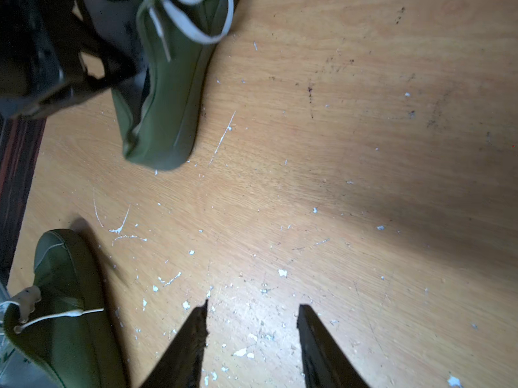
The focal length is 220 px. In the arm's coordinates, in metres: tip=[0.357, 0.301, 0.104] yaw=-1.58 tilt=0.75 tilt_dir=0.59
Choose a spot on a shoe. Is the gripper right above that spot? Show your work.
Shoe: pixel (48, 342)
Going straight down, the gripper lands at: (299, 276)
Error right in the picture ≈ -0.263 m
Error up in the picture ≈ -0.083 m
Picture right, in the arm's axes = (cos(yaw), sin(yaw)) = (cos(-1.58), sin(-1.58)) = (-0.009, -1.000)
Picture up, in the arm's axes = (-sin(yaw), cos(yaw)) = (1.000, -0.009)
Move = error right × picture right + error up × picture up = -0.263 × (-0.009, -1.000) + (-0.083) × (1.000, -0.009) = (-0.081, 0.264) m
Target = tip + move = (0.357, 0.301) + (-0.081, 0.264) = (0.276, 0.565) m
Distance to move = √((-0.081)² + 0.264²) = 0.276 m
Lined up (within 0.02 m)? 0.276 ≥ 0.02, so no
